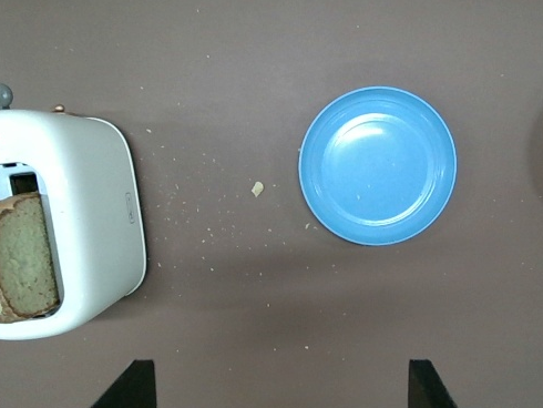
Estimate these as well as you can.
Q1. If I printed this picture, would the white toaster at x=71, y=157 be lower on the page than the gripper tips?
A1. No

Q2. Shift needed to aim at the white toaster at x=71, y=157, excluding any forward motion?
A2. Left: 0.221 m, up: 0.087 m

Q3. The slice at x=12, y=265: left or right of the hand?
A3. Left

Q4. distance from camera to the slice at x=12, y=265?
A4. 0.359 m

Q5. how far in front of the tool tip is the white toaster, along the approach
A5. 0.256 m

